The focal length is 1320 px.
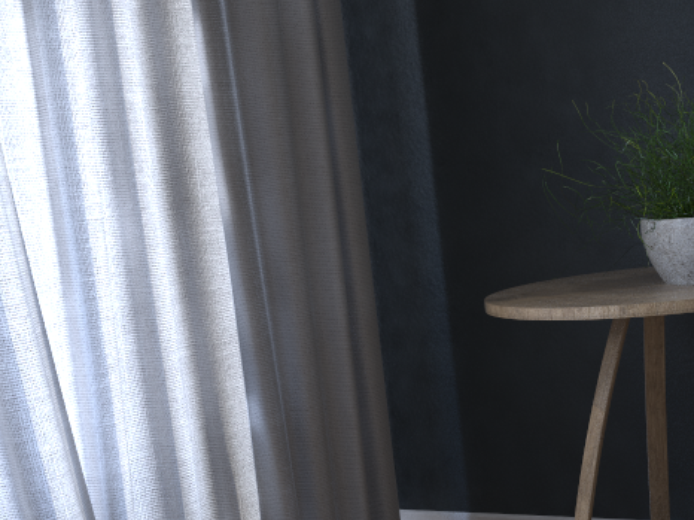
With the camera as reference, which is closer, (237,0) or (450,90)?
(237,0)

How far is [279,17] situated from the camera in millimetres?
2362

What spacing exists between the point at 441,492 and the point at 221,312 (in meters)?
0.94

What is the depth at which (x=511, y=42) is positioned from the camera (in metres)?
2.69

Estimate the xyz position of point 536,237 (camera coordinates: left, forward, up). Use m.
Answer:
(-0.39, 2.71, 0.05)

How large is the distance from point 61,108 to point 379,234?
1118mm

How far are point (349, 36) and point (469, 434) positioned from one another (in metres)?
0.90

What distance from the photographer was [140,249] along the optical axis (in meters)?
2.05

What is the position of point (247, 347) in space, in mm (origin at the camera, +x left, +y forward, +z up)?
(168, 2262, -151)

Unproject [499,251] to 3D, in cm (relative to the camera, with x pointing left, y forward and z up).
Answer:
(-32, 276, 2)

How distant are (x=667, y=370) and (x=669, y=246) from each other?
1.97 ft

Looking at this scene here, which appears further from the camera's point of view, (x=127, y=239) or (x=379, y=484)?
(x=379, y=484)

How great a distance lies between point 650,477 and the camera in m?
2.41

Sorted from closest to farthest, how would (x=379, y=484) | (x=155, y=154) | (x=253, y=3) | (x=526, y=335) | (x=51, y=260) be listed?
(x=51, y=260) < (x=155, y=154) < (x=253, y=3) < (x=379, y=484) < (x=526, y=335)

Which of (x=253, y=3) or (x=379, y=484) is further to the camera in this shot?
(x=379, y=484)

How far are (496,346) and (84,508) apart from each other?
3.75ft

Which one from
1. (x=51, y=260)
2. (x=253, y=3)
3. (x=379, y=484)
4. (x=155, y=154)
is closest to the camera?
(x=51, y=260)

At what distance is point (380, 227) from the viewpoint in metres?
2.92

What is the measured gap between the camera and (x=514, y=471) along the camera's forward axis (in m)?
2.80

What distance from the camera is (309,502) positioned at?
7.84 ft

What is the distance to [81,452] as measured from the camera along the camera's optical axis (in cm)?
196

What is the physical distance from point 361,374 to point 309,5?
0.70m

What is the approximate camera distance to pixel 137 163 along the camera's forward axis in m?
2.05
